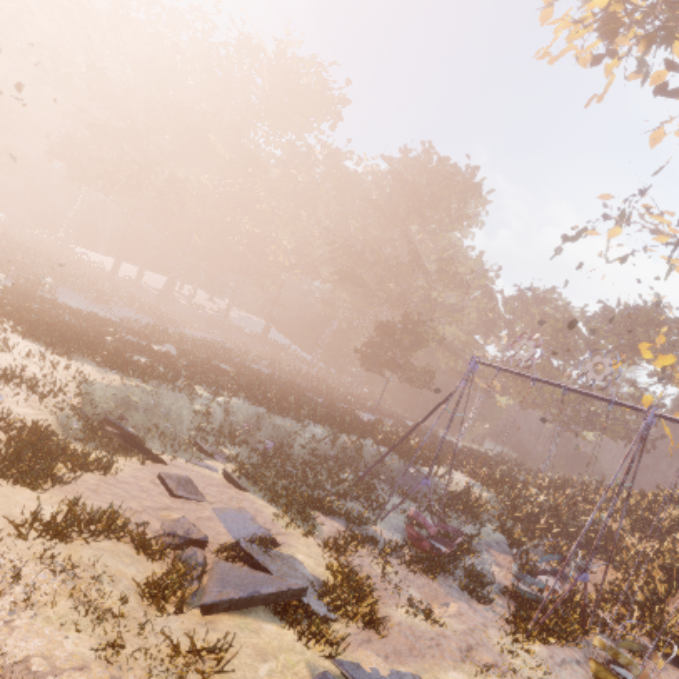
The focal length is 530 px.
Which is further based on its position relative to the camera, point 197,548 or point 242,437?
point 242,437

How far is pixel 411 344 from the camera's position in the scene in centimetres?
4202

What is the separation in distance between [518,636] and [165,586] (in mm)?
7960

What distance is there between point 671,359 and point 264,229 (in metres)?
53.6

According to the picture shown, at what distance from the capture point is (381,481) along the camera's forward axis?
2354cm

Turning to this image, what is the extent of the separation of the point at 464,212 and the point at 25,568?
54319mm

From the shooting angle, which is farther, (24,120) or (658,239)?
(24,120)

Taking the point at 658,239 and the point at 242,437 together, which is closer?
the point at 242,437

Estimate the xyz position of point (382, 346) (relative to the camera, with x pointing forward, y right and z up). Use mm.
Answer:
(42914, 3524, -716)

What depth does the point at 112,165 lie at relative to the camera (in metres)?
53.3

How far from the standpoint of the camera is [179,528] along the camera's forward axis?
10.6 metres

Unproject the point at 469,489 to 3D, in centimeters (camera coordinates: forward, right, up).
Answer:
(2482, 624, -726)

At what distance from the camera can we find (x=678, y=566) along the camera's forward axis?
57.7 feet

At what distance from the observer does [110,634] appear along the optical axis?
645 cm

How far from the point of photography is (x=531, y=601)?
46.5 feet

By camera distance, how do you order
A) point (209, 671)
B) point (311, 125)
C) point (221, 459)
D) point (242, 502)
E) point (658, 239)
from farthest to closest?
point (311, 125) > point (658, 239) > point (221, 459) > point (242, 502) > point (209, 671)

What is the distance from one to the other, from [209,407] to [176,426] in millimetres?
2567

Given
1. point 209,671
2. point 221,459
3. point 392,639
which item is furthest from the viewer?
point 221,459

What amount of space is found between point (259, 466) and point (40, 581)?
1086 centimetres

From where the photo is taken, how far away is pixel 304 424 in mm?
24317

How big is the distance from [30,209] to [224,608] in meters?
86.8

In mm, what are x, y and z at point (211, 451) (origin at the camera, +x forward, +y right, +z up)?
(17118, -4140, -3680)

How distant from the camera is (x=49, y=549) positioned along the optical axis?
298 inches
